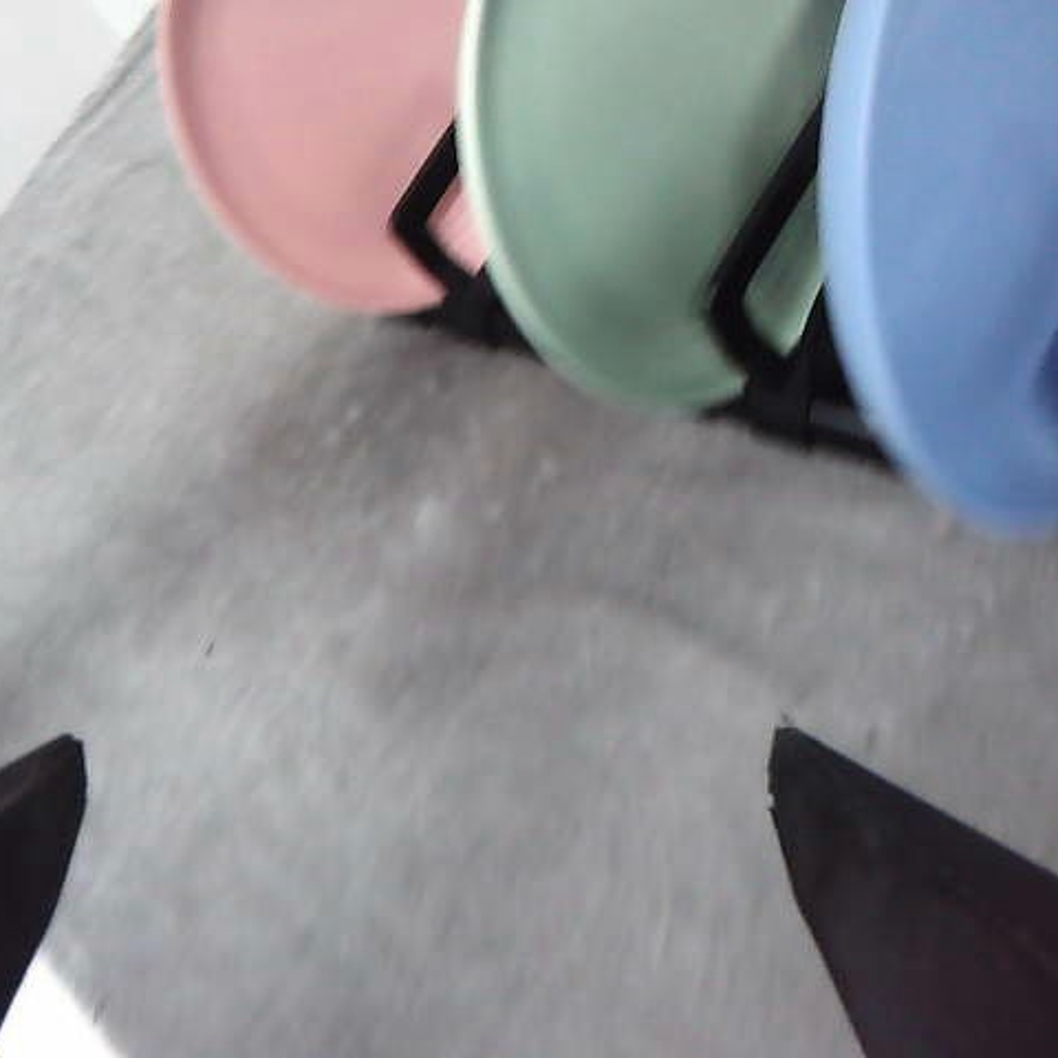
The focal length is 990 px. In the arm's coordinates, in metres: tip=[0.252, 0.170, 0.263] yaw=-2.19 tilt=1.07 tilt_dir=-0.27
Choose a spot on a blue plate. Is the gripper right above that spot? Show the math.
Blue plate: at (970, 111)
Spot straight below the gripper: (848, 1018)
Gap right in the picture ≈ 0.101 m
Gap up in the picture ≈ 0.195 m
Picture right, in the arm's axes = (cos(yaw), sin(yaw)) = (cos(-2.19), sin(-2.19)) = (-0.580, -0.814)
Picture up, in the arm's axes = (-sin(yaw), cos(yaw)) = (0.814, -0.580)
Move = gap right × picture right + gap up × picture up = 0.101 × (-0.580, -0.814) + 0.195 × (0.814, -0.580) = (0.100, -0.195) m
New position = tip + move = (0.252, 0.170) + (0.100, -0.195) = (0.352, -0.025) m
Distance to move = √(0.100² + (-0.195)²) = 0.219 m
Lined up (within 0.02 m)? 0.219 ≥ 0.02, so no
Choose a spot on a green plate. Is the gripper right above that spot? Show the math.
Green plate: at (627, 126)
Spot straight below the gripper: (848, 1018)
Gap right in the picture ≈ 0.010 m (as if seen from straight overhead; perspective puts the point's pixel left of the landing spot)
Gap up in the picture ≈ 0.264 m
Picture right, in the arm's axes = (cos(yaw), sin(yaw)) = (cos(-2.19), sin(-2.19)) = (-0.580, -0.814)
Picture up, in the arm's axes = (-sin(yaw), cos(yaw)) = (0.814, -0.580)
Move = gap right × picture right + gap up × picture up = 0.010 × (-0.580, -0.814) + 0.264 × (0.814, -0.580) = (0.209, -0.161) m
New position = tip + move = (0.252, 0.170) + (0.209, -0.161) = (0.461, 0.009) m
Distance to move = √(0.209² + (-0.161)²) = 0.264 m
Lined up (within 0.02 m)? 0.264 ≥ 0.02, so no
